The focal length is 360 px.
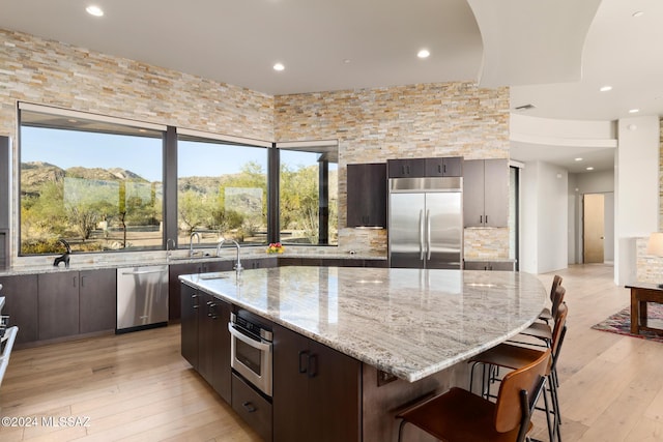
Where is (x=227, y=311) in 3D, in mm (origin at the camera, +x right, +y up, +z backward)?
(-724, -627, -2533)

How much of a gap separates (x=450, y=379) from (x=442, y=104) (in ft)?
15.9

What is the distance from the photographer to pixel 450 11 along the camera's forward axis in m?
3.86

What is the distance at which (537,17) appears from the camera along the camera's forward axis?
2891 millimetres

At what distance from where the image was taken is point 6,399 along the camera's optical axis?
281cm

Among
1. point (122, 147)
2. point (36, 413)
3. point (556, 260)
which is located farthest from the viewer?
point (556, 260)

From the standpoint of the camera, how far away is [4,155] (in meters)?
4.01

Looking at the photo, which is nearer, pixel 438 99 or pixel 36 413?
pixel 36 413

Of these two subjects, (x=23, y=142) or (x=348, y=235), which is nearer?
(x=23, y=142)

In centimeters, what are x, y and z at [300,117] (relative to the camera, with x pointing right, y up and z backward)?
(-54, 182, -641)

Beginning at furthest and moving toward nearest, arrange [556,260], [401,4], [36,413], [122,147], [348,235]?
1. [556,260]
2. [348,235]
3. [122,147]
4. [401,4]
5. [36,413]

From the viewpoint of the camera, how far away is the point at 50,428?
2.43 m

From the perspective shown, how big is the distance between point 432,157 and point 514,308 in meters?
3.81

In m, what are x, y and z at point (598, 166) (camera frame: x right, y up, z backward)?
(8.10, 1.67, -11.05)

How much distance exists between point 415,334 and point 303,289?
1.18 m

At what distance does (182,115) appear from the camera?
551 centimetres

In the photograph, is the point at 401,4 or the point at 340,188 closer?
the point at 401,4

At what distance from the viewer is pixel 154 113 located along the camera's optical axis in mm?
5223

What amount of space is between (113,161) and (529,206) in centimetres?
978

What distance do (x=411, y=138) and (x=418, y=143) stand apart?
13cm

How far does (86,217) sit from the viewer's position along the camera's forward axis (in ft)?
15.6

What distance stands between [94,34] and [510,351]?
17.7 ft

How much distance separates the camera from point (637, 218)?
7820 mm
